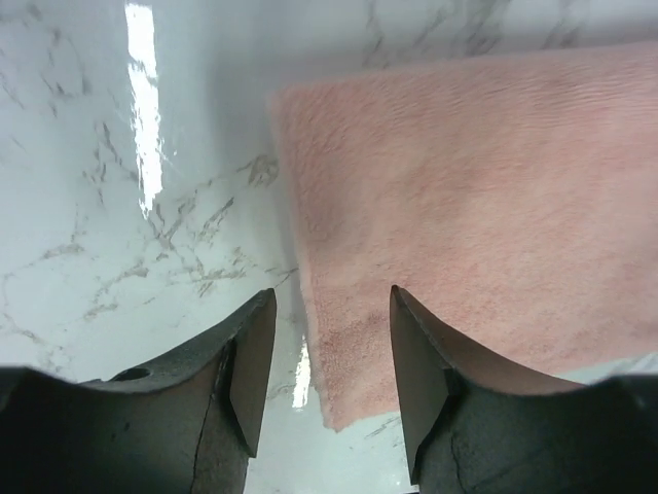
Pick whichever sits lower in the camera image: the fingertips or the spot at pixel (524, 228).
The fingertips are lower in the camera image.
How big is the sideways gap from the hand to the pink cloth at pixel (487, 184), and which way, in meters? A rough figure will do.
0.07 meters to the right or so.
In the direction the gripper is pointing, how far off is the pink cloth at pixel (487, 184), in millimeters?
58 millimeters.
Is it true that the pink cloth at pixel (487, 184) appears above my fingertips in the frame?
Yes.
